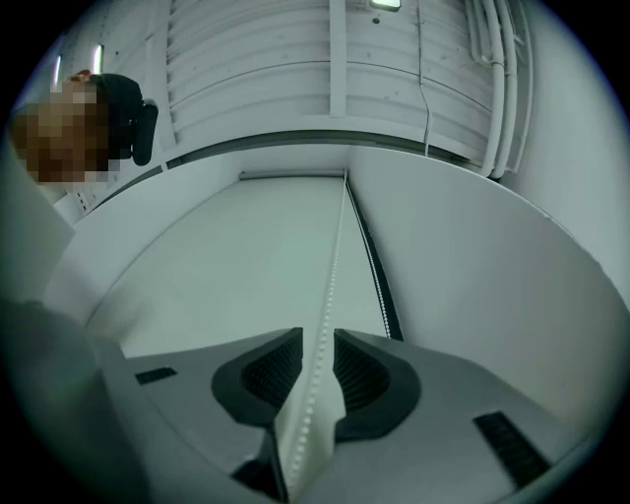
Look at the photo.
Query: camera distance: the spot at <297, 263> less than the spot at <446, 294>?
Result: nope
Query: camera distance: the spot at <222, 299> less than the spot at <379, 224>?
Result: yep
Query: camera distance: the spot at <277, 225> less than the spot at <288, 258>?
Result: nope
Query: Tell me how far into the scene the spot at <221, 235> sits, measured from the camera. Use centimeters. Leave out the unit.
Result: 41.5
